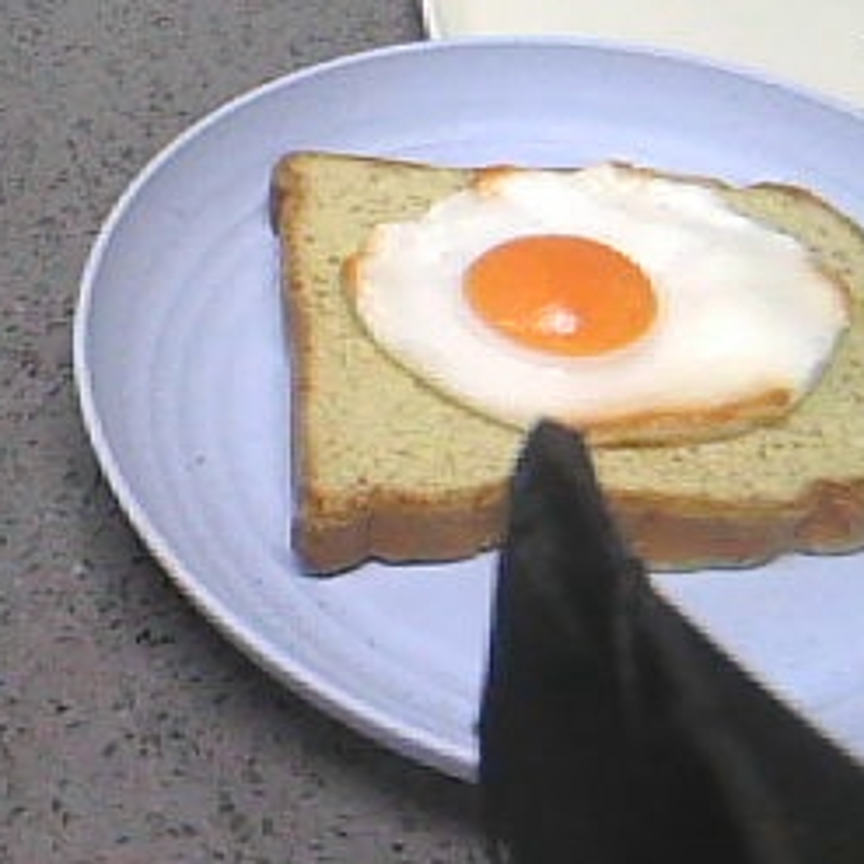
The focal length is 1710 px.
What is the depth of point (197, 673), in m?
0.334
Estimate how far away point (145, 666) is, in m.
0.335
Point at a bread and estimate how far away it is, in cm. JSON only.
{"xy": [397, 466], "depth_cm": 34.4}
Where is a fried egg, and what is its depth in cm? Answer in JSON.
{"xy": [606, 299], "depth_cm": 36.3}
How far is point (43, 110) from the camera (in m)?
0.474
